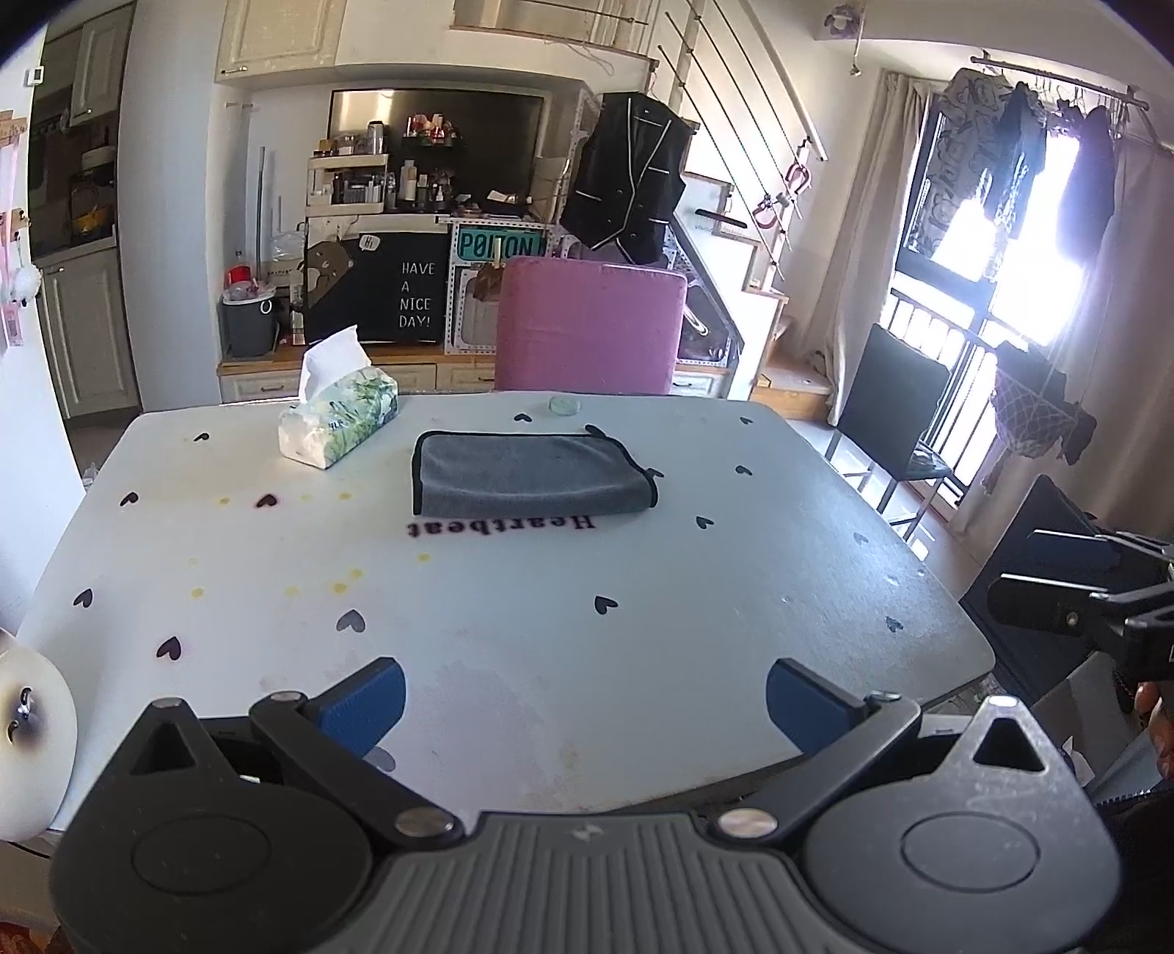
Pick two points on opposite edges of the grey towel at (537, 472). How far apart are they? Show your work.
Actual size ~ 29.9 cm
Edge pixels: (413, 477), (644, 469)
Size in pixels = sqrt((644 - 413)**2 + (477 - 469)**2) = 231 px
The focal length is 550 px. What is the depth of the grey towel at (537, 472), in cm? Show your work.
Depth = focal length * actual size / size in pixels = 550 * 29.9 / 231 = 71.2 cm
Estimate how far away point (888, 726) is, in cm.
8.1
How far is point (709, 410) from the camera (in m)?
0.981
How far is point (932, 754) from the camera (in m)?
0.081
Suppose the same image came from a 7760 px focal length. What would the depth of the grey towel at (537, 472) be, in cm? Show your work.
Depth = focal length * actual size / size in pixels = 7760 * 29.9 / 231 = 1004.4 cm
